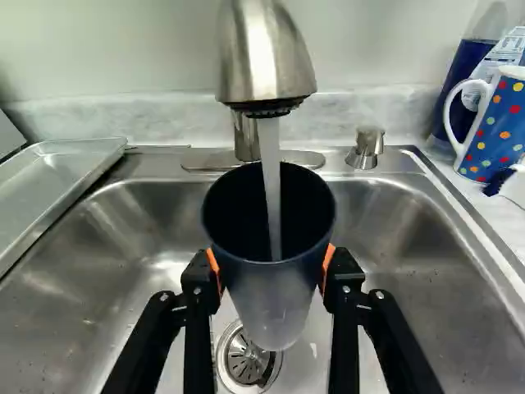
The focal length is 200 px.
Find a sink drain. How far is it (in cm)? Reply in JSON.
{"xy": [248, 368], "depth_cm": 32.2}
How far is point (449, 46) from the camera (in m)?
0.31
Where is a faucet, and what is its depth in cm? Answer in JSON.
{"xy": [362, 156], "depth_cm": 32.6}
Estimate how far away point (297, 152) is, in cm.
36.9
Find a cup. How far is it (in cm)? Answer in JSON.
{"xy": [493, 145], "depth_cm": 25.7}
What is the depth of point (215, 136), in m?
0.41
